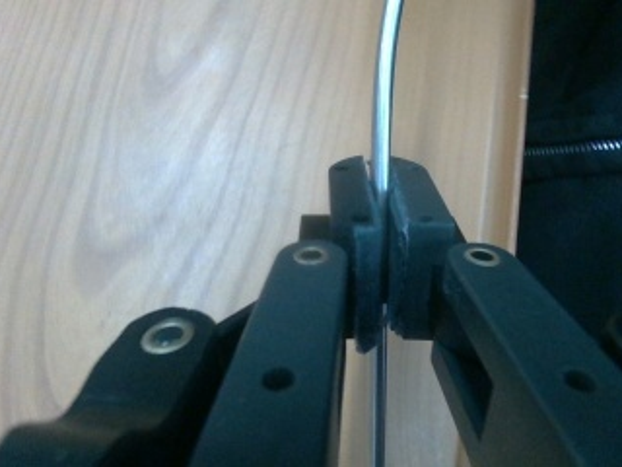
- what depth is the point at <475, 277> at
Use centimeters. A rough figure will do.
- Around 7 cm.
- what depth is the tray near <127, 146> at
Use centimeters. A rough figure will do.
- Around 16 cm.
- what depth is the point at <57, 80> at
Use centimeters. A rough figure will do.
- Around 17 cm.
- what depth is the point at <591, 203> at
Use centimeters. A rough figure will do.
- Around 17 cm.
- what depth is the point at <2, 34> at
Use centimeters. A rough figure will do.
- Around 17 cm.
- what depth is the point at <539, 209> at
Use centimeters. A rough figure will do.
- Around 19 cm.
